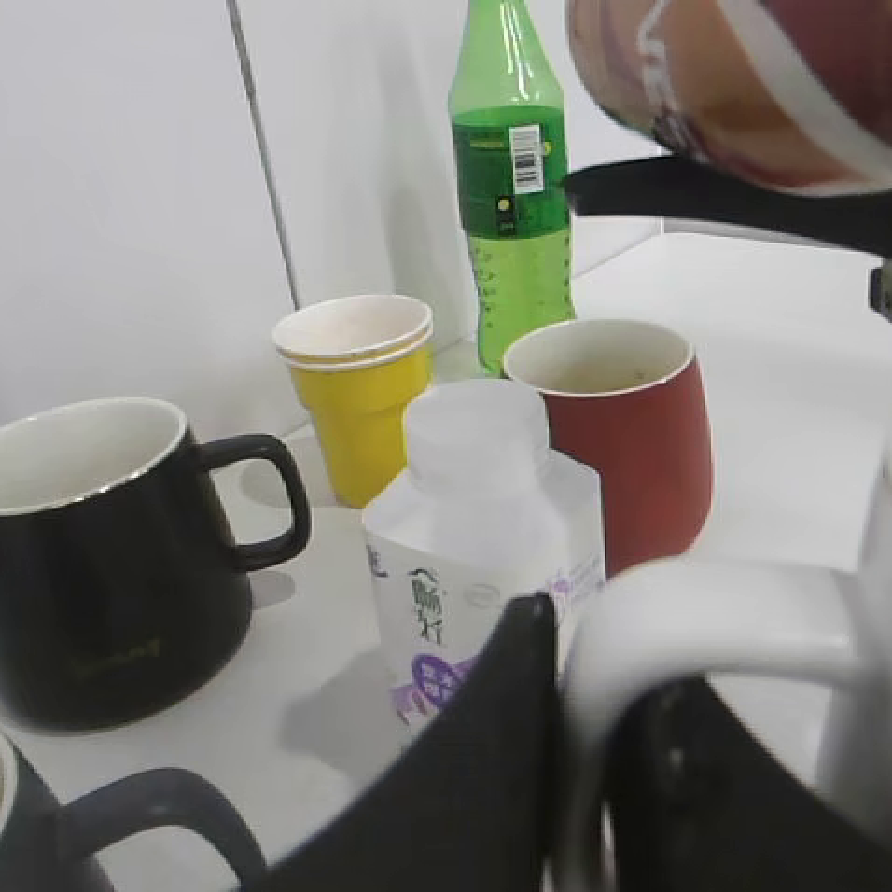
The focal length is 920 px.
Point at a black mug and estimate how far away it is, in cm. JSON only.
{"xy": [109, 598], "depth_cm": 30.2}
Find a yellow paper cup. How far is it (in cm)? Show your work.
Location: (355, 390)
Edges: (313, 416), (430, 369)
Size in pixels = sqrt((430 - 313)^2 + (416 - 369)^2) = 126 px
Actual size ≈ 5.7 cm
Depth = focal length * actual size / size in pixels = 920 * 5.7 / 126 = 41.6 cm
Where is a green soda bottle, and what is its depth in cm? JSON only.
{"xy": [508, 97], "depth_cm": 46.3}
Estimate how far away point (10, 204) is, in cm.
37.5
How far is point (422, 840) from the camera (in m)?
0.067
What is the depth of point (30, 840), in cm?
18.4
